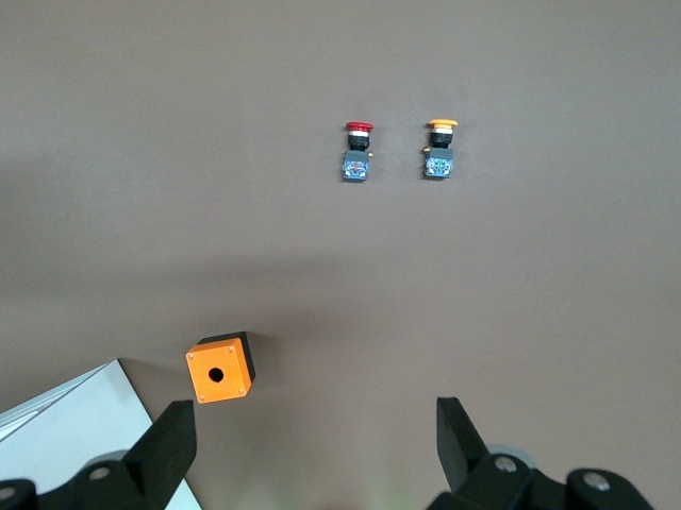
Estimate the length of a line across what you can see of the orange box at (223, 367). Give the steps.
Real size: about 8.6 cm
Opposite edges: (190, 374), (251, 362)
Size in the image = sqrt((251 - 190)^2 + (374 - 362)^2) = 62 px
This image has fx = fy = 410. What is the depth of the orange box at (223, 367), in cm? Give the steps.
Depth = focal length * real size / size in the image = 410 * 8.6 / 62 = 56.9 cm
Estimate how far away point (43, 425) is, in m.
0.470
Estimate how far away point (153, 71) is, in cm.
57.7
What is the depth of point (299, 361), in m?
0.641
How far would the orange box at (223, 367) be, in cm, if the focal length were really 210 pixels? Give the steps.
Depth = focal length * real size / size in the image = 210 * 8.6 / 62 = 29.1 cm
